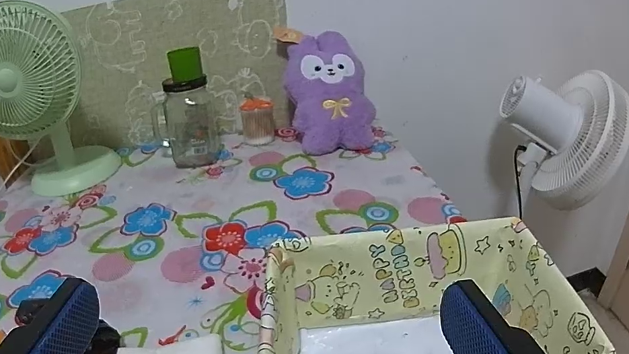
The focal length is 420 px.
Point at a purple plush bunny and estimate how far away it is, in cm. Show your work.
Location: (325, 75)
Endpoints: (295, 101), (363, 86)
Span in the image = sqrt((363 - 295)^2 + (101 - 86)^2) = 70 px
Real span ≈ 11.8 cm
Depth = focal length * real span / span in the image = 420 * 11.8 / 70 = 70.8 cm
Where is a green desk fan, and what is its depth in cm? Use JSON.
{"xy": [15, 54], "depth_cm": 48.7}
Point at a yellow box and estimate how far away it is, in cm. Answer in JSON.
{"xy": [359, 278], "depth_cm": 29.6}
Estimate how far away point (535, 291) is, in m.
0.235
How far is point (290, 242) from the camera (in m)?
0.289
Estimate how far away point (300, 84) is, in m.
0.679
